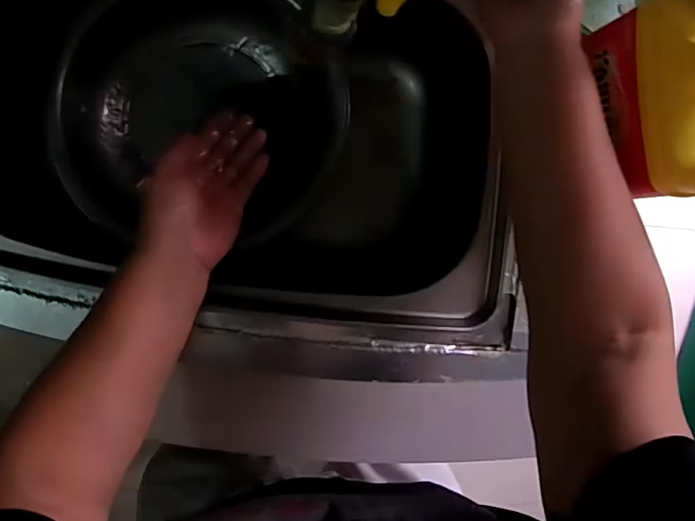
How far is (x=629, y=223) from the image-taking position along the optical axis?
294mm

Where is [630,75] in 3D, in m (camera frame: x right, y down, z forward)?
(0.210, -0.124, 0.348)

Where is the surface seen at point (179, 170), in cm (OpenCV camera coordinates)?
(-12.4, -6.4, 38.8)

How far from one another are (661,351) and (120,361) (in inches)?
12.43

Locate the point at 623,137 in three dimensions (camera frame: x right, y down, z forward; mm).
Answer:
(204, -80, 359)

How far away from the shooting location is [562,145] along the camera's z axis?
0.303 m

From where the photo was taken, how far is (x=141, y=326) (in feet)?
1.099

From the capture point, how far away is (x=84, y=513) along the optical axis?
0.266 meters

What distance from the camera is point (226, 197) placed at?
42.4 cm

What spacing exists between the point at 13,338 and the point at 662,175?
1.740 feet

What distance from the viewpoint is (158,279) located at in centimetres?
35.5

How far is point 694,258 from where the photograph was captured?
4.465 feet

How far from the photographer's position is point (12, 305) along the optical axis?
41.5cm

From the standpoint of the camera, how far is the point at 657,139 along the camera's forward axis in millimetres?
325

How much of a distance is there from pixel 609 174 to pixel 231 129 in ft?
0.963
